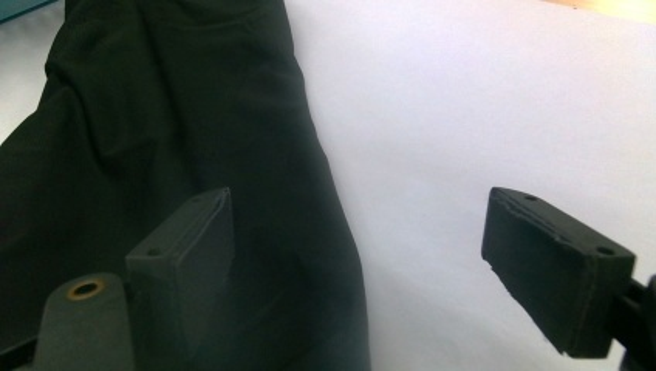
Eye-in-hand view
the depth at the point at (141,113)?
About 213 mm

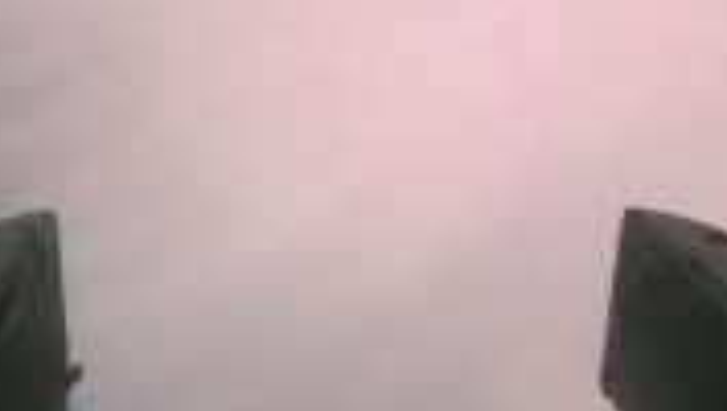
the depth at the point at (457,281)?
About 231 mm

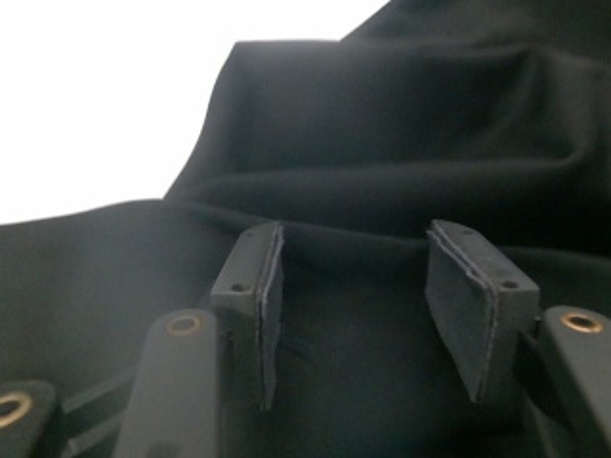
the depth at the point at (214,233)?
About 146 mm

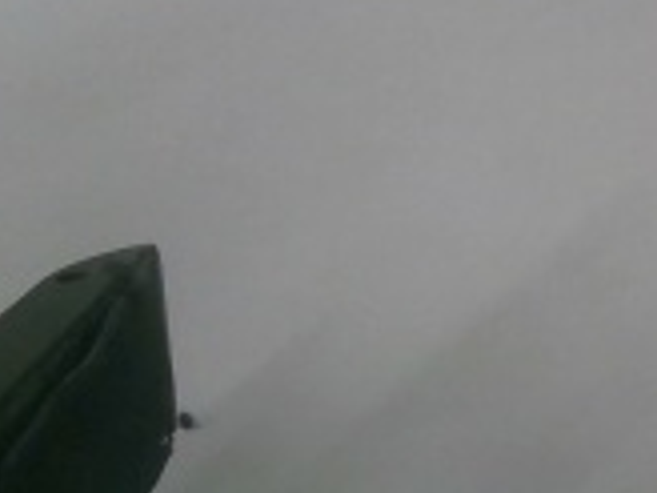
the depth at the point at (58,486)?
About 74 mm

